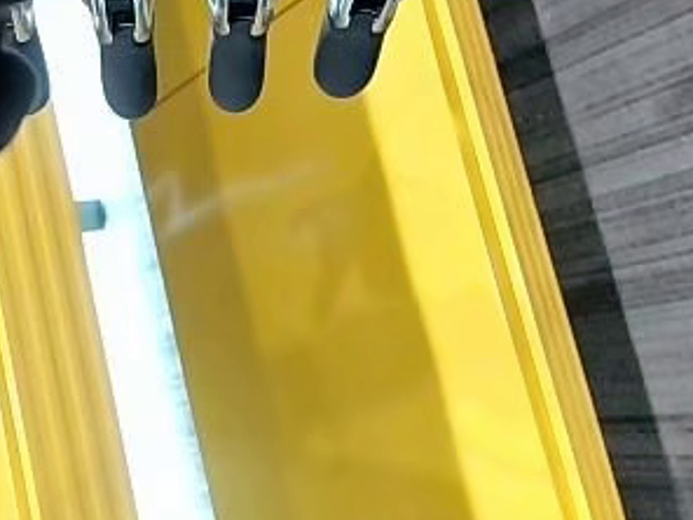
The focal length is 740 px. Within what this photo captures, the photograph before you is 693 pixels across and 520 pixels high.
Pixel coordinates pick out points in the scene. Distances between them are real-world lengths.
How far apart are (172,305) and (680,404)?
0.476m

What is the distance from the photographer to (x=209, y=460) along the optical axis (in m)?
0.810

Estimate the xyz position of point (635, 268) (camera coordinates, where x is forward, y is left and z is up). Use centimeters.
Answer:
(62.6, -21.6, -0.4)

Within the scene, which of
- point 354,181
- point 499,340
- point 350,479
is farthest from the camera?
point 350,479

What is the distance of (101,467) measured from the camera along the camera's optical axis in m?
0.249

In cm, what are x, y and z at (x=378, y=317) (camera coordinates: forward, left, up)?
(59.7, -2.3, -4.4)

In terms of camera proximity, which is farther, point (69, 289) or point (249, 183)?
point (249, 183)

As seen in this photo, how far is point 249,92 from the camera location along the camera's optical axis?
0.181 m

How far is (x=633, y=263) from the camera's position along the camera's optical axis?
0.626m

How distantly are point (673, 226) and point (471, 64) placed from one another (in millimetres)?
218

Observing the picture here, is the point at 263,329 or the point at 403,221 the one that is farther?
the point at 263,329

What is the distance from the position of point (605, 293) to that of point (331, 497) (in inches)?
11.29

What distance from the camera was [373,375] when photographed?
616mm

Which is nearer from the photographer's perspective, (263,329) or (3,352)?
(3,352)

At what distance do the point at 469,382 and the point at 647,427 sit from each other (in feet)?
0.614

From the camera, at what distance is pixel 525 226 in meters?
0.496

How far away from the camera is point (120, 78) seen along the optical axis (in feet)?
0.515

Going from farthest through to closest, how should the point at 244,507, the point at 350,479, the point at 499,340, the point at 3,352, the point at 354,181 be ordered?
1. the point at 244,507
2. the point at 350,479
3. the point at 354,181
4. the point at 499,340
5. the point at 3,352

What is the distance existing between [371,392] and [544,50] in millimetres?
312

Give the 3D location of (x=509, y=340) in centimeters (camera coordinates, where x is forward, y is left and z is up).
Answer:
(50.1, -9.9, -5.0)

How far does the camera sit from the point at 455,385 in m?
0.550

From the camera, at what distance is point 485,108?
0.487m

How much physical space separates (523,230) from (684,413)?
232 millimetres
